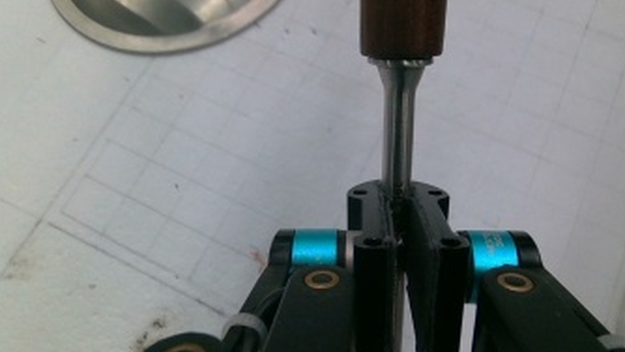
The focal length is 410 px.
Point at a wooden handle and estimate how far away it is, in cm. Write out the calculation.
Position in the image: (405, 14)
Edge pixels: (360, 16), (444, 16)
Size in pixels = 444 - 360 = 84 px
Actual size ≈ 1.9 cm
Depth = focal length * actual size / size in pixels = 410 * 1.9 / 84 = 9.3 cm
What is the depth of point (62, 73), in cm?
20.7
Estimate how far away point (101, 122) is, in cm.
19.8
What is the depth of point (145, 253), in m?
0.18
